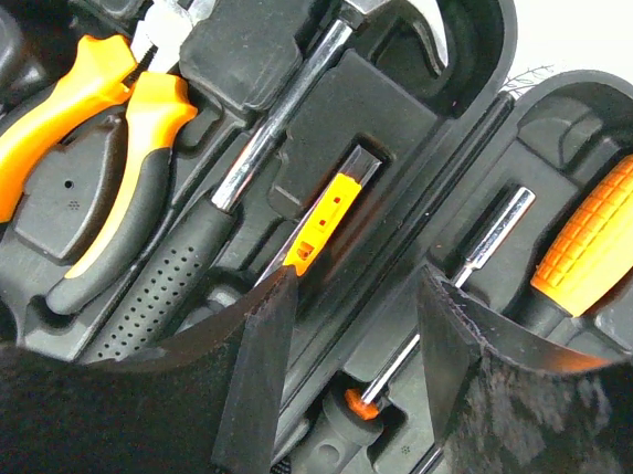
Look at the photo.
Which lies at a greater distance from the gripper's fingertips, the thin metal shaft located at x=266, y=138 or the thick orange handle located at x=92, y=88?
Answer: the thick orange handle
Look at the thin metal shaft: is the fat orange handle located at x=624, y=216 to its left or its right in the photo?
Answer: right
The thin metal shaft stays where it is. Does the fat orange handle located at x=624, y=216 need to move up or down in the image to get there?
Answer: up
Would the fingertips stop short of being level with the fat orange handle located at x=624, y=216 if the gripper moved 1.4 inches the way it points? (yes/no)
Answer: no
